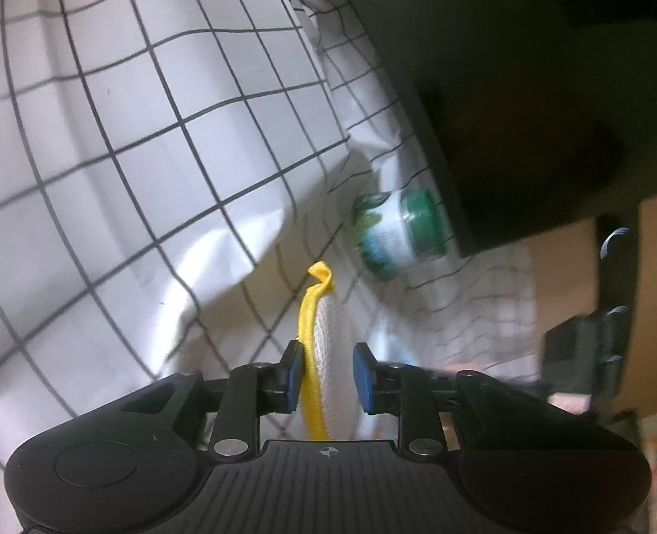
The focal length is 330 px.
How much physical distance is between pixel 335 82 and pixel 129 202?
0.278 metres

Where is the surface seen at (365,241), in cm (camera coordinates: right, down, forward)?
(3.1, -2.2, 27.7)

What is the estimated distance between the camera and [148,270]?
0.417ft

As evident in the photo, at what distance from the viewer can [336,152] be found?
8.53 inches

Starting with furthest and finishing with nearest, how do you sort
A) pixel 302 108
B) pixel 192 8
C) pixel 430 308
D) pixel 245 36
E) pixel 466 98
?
pixel 430 308 > pixel 466 98 > pixel 302 108 > pixel 245 36 > pixel 192 8

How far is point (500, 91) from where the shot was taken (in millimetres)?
238

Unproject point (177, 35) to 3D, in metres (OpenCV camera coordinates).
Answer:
(-0.078, -0.120, 0.126)

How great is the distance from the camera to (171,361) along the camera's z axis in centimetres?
12.0

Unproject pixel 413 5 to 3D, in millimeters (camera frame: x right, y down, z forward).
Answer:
(75, -232, 217)

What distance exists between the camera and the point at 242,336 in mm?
170

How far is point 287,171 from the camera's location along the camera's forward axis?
177mm

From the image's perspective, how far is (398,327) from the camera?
371 millimetres

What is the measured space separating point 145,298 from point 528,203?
32.7cm

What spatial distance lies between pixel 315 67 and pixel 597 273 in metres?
0.519

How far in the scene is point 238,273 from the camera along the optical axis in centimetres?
15.6

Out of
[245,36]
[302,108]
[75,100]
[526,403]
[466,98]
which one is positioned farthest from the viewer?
[466,98]

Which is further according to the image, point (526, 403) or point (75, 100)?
point (75, 100)

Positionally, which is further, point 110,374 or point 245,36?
point 245,36

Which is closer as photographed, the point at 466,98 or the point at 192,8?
the point at 192,8

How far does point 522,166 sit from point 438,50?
134mm

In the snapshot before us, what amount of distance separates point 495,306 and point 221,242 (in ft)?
1.507

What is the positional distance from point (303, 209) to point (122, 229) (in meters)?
0.104

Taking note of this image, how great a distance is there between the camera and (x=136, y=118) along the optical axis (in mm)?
124
